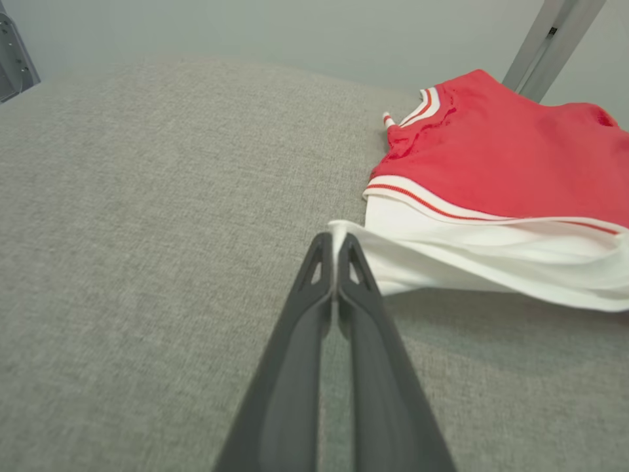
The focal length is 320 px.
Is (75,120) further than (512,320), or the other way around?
(75,120)

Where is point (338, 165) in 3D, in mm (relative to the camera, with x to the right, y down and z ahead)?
(15, -44, 197)

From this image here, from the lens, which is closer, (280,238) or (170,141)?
(280,238)

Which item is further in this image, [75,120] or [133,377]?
[75,120]

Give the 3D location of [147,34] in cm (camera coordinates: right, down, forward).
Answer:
(-32.0, -38.7, 59.8)

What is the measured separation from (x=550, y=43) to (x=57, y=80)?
0.65m

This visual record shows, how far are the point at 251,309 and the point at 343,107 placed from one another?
0.606 feet

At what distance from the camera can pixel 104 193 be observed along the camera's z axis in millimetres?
167

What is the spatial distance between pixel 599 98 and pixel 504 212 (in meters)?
0.56

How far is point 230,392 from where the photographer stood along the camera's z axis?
0.11 meters

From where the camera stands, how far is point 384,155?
211 mm

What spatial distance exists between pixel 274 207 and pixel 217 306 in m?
0.06

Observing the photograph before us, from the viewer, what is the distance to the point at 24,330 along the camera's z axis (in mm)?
121

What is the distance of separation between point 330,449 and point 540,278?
110mm

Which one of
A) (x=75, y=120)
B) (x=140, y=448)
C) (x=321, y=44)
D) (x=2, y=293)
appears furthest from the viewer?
(x=321, y=44)

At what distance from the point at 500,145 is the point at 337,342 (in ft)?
0.60

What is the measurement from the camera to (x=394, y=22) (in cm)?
50.4

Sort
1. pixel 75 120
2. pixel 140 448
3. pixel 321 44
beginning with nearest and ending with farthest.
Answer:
pixel 140 448 → pixel 75 120 → pixel 321 44

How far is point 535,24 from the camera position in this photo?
1.517 ft

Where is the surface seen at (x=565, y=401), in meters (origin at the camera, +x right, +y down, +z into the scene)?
(0.098, 0.065, 0.121)

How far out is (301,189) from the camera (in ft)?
0.59

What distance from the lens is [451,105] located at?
0.801 feet

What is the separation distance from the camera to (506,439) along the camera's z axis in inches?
4.40
